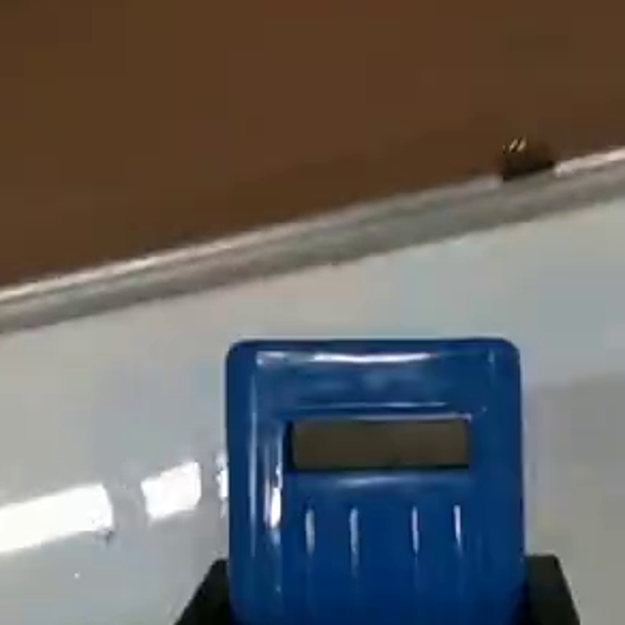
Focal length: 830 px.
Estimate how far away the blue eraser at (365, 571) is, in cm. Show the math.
Physical size ≈ 4.6 cm
Opposite edges: (227, 571), (525, 571)
Apparent size = 525 - 227 = 298 px
Depth = focal length · physical size / apparent size = 830 · 4.6 / 298 = 12.8 cm
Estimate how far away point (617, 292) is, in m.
0.248
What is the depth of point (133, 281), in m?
0.270
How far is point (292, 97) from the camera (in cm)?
28.4
